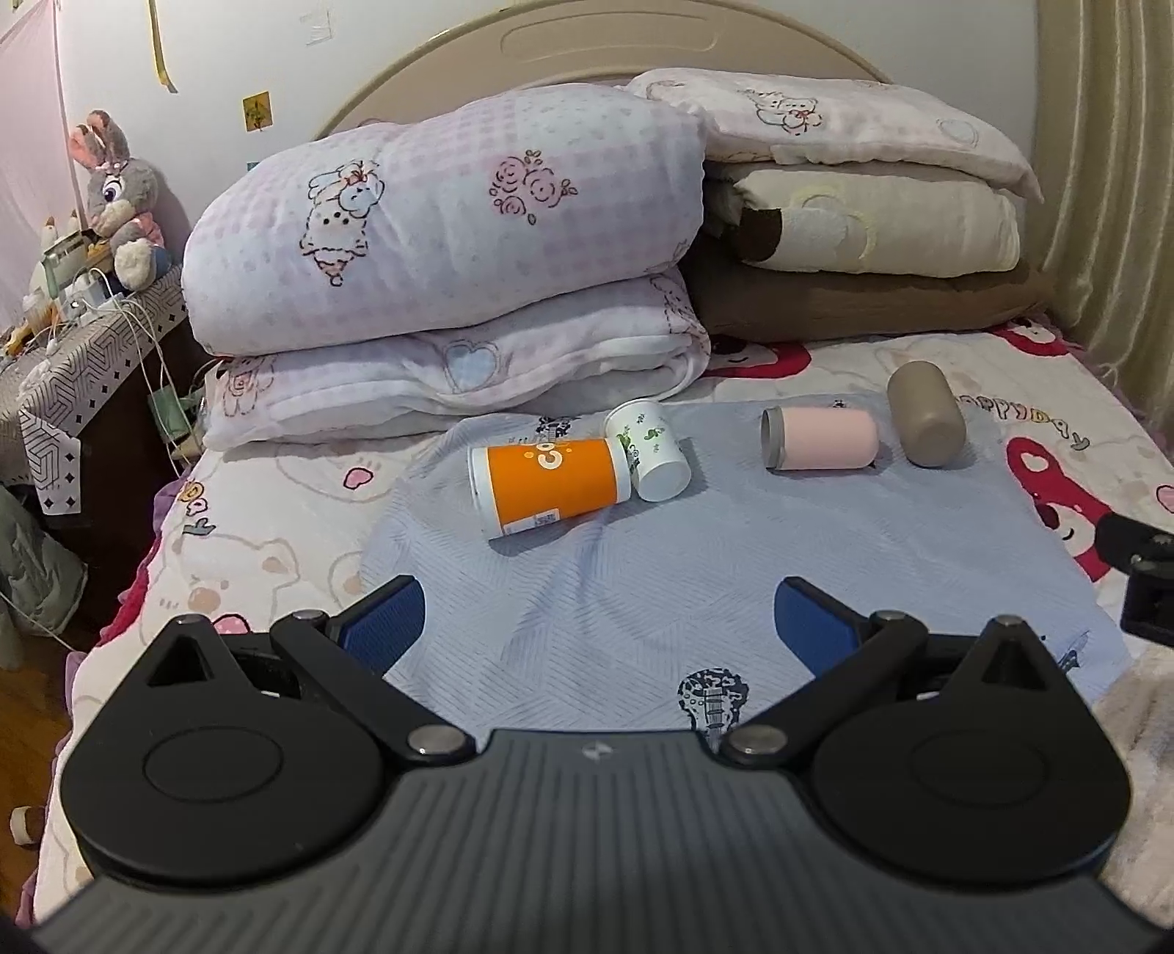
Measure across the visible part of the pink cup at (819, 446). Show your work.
True span ≈ 6.0 cm
Edges: (819, 407), (820, 471)
Apparent span = sqrt((820 - 819)^2 + (471 - 407)^2) = 64 px
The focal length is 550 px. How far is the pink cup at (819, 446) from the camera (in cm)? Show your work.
Depth = focal length * true span / apparent span = 550 * 6.0 / 64 = 51.6 cm
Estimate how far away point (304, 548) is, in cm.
51.5
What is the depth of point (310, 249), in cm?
49.3
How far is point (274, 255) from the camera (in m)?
0.487
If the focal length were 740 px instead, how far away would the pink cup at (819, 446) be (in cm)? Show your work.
Depth = focal length * true span / apparent span = 740 * 6.0 / 64 = 69.4 cm
